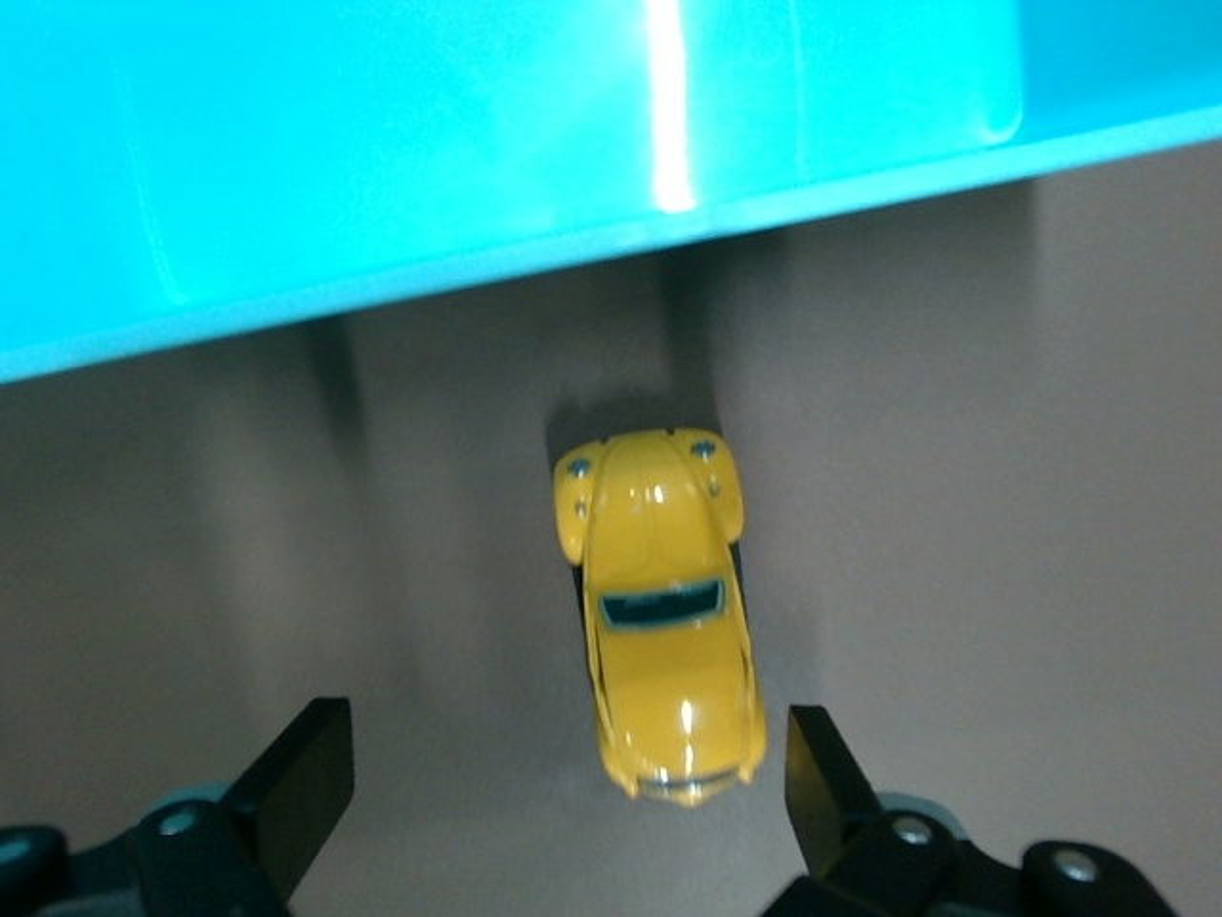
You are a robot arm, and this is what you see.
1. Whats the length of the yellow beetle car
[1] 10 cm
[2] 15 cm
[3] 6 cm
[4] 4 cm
[1] 10 cm
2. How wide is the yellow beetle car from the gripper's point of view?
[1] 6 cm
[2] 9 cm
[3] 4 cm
[3] 4 cm
